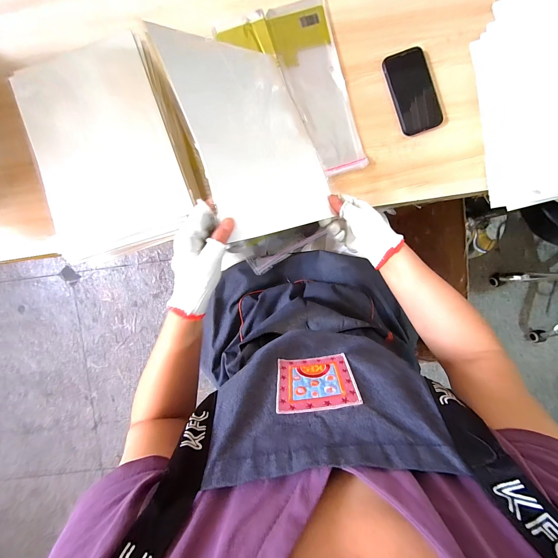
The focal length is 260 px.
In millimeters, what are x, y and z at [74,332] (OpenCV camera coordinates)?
(-1075, 281, 1352)

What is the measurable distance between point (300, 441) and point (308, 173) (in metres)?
0.384

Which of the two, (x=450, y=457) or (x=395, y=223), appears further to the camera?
(x=395, y=223)

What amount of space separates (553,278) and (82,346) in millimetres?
2422

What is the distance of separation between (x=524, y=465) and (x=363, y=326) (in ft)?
0.847

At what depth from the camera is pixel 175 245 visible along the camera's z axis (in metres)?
0.314

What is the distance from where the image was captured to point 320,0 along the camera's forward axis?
472 millimetres

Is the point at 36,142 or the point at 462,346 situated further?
the point at 36,142

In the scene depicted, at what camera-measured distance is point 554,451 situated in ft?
0.666

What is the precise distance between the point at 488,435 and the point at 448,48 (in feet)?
2.099

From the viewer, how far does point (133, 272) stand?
134.8cm

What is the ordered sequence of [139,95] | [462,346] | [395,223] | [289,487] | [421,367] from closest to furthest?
[289,487] < [462,346] < [139,95] < [421,367] < [395,223]

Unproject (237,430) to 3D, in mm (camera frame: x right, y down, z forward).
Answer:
(-36, 133, 226)

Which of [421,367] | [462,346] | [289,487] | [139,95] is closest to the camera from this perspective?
[289,487]

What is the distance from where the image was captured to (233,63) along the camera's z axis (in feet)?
1.237

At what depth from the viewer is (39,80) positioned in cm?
38.6

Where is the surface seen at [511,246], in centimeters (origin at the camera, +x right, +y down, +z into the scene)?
(119.5, -16.9, 132.0)

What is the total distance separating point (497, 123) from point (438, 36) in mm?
209

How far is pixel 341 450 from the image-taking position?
198 mm

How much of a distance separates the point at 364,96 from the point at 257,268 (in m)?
0.389

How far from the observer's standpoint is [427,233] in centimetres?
102.5

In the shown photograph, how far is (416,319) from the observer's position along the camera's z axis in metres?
0.395

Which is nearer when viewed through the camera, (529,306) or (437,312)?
(437,312)
